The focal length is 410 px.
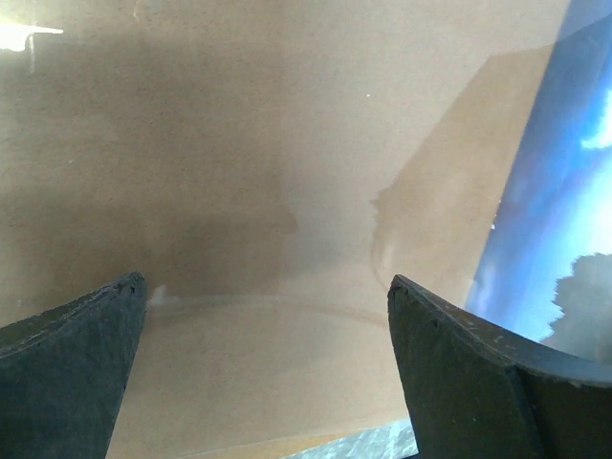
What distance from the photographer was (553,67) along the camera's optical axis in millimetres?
227

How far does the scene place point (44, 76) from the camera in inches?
4.53

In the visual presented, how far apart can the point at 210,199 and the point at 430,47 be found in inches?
4.61

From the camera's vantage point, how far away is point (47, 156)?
0.397 feet

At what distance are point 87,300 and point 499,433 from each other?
101mm

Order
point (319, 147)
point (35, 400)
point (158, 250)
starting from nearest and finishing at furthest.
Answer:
point (35, 400) < point (158, 250) < point (319, 147)

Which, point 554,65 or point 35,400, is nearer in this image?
point 35,400

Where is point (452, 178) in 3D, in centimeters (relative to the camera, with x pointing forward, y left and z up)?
(21.5, -7.5, 2.6)

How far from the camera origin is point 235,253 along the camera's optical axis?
6.47 inches

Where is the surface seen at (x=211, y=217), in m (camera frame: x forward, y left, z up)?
(0.155, 0.036, 0.005)

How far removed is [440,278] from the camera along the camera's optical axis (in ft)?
0.77

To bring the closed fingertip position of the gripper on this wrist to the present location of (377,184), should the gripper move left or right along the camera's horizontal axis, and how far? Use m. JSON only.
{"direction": "right", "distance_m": 0.047}

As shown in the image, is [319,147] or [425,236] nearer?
[319,147]

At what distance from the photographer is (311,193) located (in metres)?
0.17

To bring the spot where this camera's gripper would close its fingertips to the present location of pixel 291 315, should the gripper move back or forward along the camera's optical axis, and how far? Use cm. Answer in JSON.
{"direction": "forward", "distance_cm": 4.0}

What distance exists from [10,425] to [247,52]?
0.13m

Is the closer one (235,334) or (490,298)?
(235,334)

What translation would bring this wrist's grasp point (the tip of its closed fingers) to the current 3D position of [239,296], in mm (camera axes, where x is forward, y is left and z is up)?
(23, 13, -10)

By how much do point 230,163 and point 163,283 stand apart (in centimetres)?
5.2

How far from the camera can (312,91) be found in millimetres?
160

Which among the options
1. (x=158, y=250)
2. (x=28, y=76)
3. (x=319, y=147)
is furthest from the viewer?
(x=319, y=147)

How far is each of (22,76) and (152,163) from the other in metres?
0.04

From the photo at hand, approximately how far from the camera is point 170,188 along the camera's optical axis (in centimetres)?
14.4

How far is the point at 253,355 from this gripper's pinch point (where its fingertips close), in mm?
53

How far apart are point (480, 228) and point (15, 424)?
229mm

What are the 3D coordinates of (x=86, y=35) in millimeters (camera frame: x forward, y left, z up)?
(117, 65, 57)

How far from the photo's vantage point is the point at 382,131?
0.602 feet
